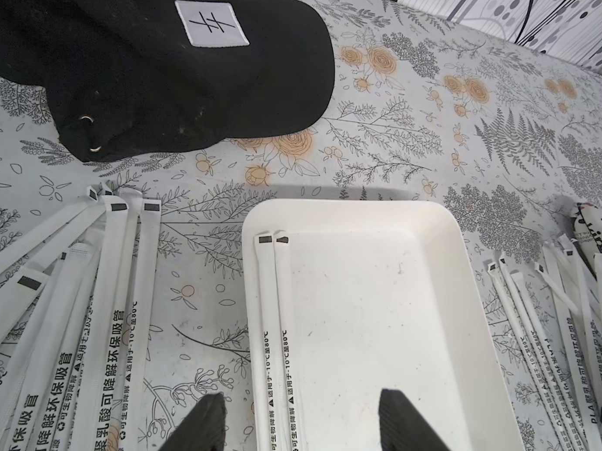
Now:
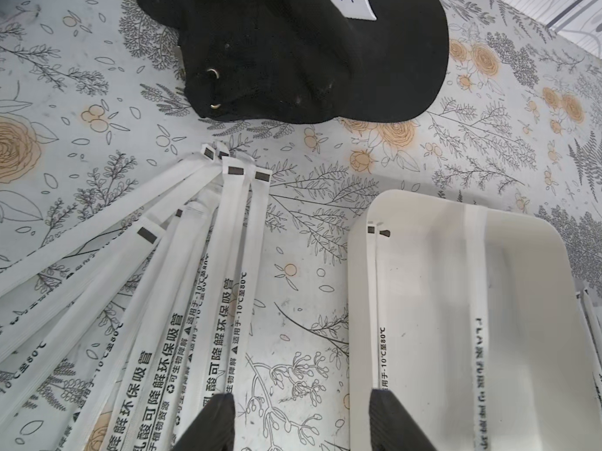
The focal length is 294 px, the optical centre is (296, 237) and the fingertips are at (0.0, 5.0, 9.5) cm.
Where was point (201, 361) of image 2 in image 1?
[90, 394]
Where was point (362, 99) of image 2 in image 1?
[246, 119]
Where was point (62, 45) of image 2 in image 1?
out of view
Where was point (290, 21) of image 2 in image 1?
[149, 62]
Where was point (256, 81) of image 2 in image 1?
[122, 122]
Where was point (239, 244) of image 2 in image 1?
[129, 275]
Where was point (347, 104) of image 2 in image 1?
[230, 126]
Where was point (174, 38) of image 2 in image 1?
[45, 94]
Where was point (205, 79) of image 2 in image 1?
[77, 127]
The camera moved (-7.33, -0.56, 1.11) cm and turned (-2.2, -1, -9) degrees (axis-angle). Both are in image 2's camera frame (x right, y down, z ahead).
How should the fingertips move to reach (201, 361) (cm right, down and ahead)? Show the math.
Same point in image 1: (90, 394)
Lens distortion: small
With the camera's turn undone = (90, 394) rotated by (2.2, 1, 9) degrees = (81, 346)
Disparity in x = 81 − 201 = -120 px
Pixels from centre = 81 − 296 = -215 px
Depth = (focal length × move right − pixels from centre × move ahead) / disparity = (294 × (-7.33) − (-215) × 1.11) / (-120) = (-2155.02 − (-238.65)) / (-120) = -1916.37 / (-120) = 16.0 cm
Right of the camera ≈ -5.2 cm
Down from the camera ≈ 6.3 cm
From the fingertips = (right, down, depth) − fingertips = (-5.2, 6.3, 16.0) − (0.0, 5.0, 9.5) = (-5.2, 1.3, 6.5) cm
Between the fingers? no
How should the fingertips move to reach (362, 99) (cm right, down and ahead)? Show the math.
Same point in image 1: (246, 119)
Lens distortion: small
With the camera's turn undone = (246, 119) rotated by (2.2, 1, 9) degrees = (271, 100)
Disparity in x = 271 − 362 = -91 px
Pixels from centre = 271 − 296 = -25 px
Depth = (focal length × move right − pixels from centre × move ahead) / disparity = (294 × (-7.33) − (-25) × 1.11) / (-91) = (-2155.02 − (-27.75)) / (-91) = -2127.27 / (-91) = 23.4 cm
Right of the camera ≈ 5.3 cm
Down from the camera ≈ -10.3 cm
From the fingertips = (right, down, depth) − fingertips = (5.3, -10.3, 23.4) − (0.0, 5.0, 9.5) = (5.3, -15.3, 13.9) cm
Between the fingers? no
